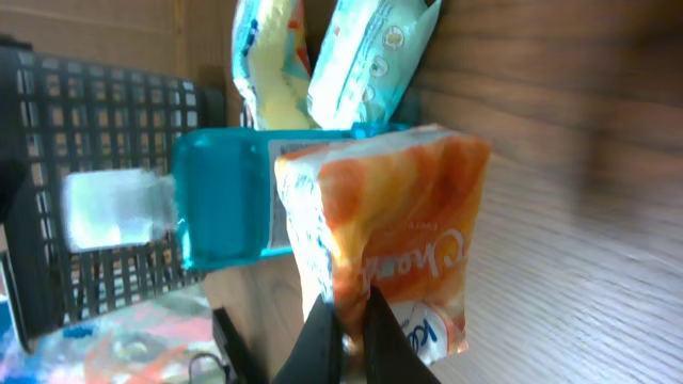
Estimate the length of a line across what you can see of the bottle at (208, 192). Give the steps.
True span ≈ 6.6 cm
Edge pixels: (208, 129), (208, 270)
Span in the image = 270 − 129 = 141 px
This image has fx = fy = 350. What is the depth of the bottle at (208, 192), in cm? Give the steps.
Distance = focal length × true span / span in the image = 350 × 6.6 / 141 = 16.4 cm
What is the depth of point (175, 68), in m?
0.850
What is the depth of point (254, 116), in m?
0.254
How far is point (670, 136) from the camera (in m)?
0.116
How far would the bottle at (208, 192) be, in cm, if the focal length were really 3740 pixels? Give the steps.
Distance = focal length × true span / span in the image = 3740 × 6.6 / 141 = 175.1 cm
